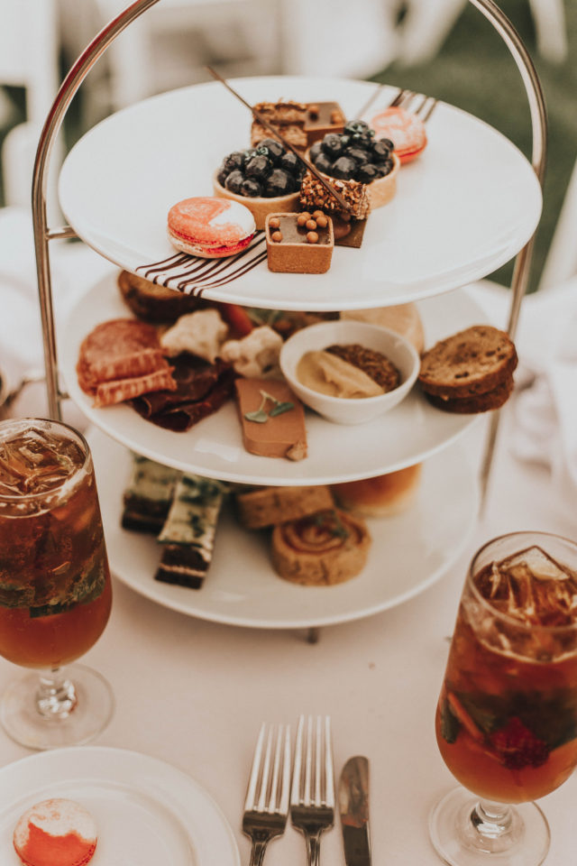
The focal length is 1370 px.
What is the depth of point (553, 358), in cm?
99.3
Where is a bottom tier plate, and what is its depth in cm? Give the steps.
Position in the image: (253, 572)
Edge pixels: (110, 558), (464, 545)
Apparent size = √((464 − 110)² + (558 − 545)²) = 354 px
Physical size ≈ 22.4 cm
Distance from the camera = focal length × physical size ÷ apparent size = 1370 × 22.4 ÷ 354 = 86.7 cm
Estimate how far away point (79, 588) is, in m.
0.722
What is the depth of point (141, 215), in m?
0.754
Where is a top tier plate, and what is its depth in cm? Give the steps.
Position in the image: (398, 235)
Edge pixels: (63, 170), (535, 221)
Apparent size = √((535 − 63)² + (221 − 170)²) = 475 px
Physical size ≈ 26.8 cm
Distance from the camera = focal length × physical size ÷ apparent size = 1370 × 26.8 ÷ 475 = 77.3 cm
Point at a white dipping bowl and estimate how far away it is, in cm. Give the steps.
Position in the image: (347, 337)
Edge pixels: (280, 361), (417, 373)
Apparent size = √((417 − 280)² + (373 − 361)²) = 138 px
Physical size ≈ 8.4 cm
Distance from the camera = focal length × physical size ÷ apparent size = 1370 × 8.4 ÷ 138 = 83.4 cm
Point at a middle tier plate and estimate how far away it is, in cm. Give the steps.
Position in the image: (323, 437)
Edge pixels: (70, 393), (467, 426)
Apparent size = √((467 − 70)² + (426 − 393)²) = 398 px
Physical size ≈ 23.6 cm
Distance from the camera = focal length × physical size ÷ apparent size = 1370 × 23.6 ÷ 398 = 81.2 cm
